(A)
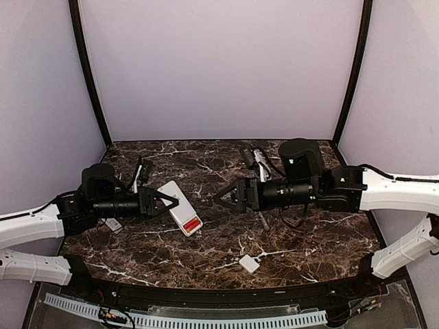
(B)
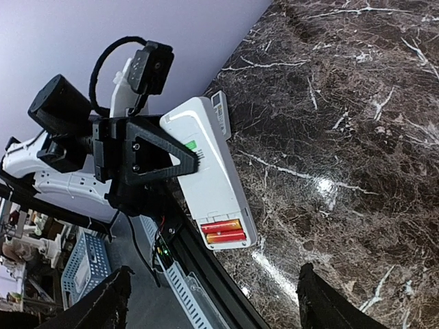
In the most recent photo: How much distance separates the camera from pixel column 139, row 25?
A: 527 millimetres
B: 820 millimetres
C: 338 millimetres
A
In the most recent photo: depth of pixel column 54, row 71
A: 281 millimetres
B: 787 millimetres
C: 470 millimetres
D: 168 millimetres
C
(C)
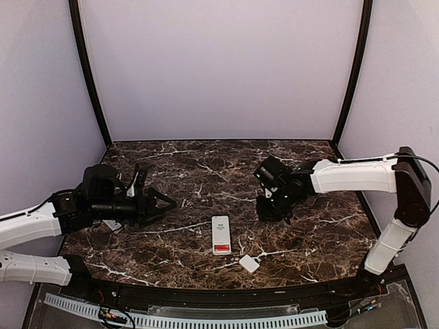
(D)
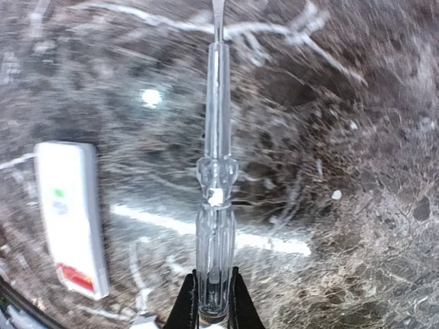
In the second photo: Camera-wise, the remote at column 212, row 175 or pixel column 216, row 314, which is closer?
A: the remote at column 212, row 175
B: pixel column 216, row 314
A
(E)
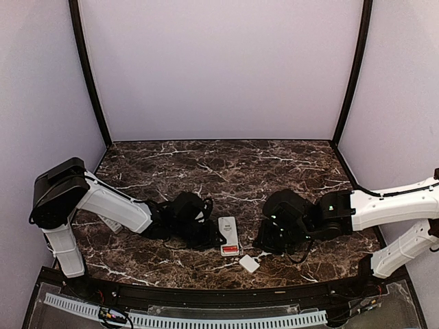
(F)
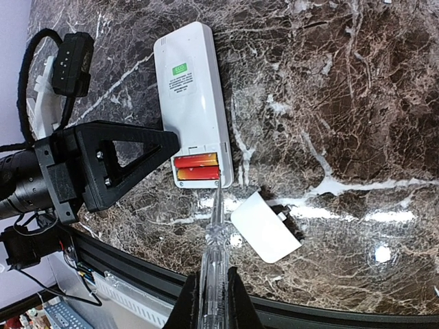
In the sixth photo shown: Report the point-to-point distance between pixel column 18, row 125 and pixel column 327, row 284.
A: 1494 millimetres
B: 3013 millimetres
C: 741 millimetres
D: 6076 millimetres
C
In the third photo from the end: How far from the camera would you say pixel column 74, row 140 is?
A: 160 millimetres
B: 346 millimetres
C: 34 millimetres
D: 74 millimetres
A
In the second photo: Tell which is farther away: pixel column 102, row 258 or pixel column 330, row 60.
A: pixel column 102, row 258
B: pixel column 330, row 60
A
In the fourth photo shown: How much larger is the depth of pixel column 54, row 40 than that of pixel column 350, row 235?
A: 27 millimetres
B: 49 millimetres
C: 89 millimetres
A
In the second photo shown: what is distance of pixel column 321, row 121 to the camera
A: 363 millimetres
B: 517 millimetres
A
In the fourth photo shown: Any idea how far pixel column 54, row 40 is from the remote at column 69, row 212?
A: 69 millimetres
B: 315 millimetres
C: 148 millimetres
C
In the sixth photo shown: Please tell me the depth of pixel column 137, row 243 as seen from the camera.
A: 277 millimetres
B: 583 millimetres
A
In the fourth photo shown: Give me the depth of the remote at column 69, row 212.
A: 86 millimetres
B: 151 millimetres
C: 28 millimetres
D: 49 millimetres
B
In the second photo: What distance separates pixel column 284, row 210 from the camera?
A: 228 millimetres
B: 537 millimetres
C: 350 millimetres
C
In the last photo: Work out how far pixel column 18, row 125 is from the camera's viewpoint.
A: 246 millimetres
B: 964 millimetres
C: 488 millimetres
C
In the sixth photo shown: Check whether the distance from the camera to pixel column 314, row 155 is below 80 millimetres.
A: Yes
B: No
B
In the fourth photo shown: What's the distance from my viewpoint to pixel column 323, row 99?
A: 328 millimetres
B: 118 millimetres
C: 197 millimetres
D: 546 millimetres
B
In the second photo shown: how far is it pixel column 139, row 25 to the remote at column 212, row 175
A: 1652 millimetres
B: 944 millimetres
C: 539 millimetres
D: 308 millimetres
C
